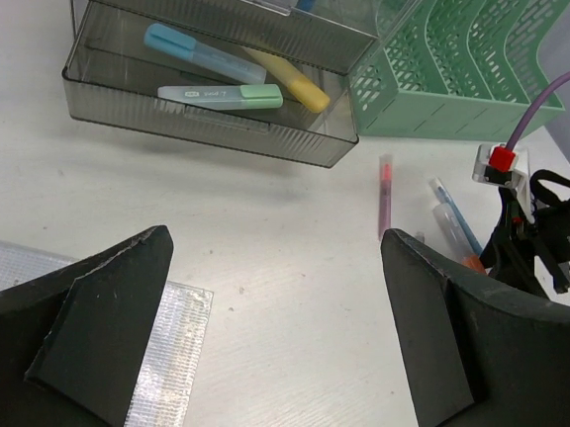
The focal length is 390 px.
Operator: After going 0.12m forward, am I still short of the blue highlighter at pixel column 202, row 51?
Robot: Yep.
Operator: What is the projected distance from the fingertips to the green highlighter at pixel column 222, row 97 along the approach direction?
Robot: ~0.209m.
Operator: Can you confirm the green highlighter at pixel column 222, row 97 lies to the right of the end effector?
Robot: Nope.
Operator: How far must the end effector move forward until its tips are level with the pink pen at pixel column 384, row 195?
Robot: ~0.217m.
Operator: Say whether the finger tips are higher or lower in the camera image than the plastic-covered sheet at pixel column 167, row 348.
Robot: Higher.
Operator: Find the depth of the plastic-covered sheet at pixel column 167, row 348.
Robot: ~0.311m.
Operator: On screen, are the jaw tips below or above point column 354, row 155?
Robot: Below.
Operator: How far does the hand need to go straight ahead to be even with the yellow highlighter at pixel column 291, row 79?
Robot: ~0.251m.
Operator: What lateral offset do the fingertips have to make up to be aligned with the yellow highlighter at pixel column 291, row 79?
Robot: 0.006m right.
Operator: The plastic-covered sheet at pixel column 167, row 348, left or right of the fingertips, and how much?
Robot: 0.092m left.
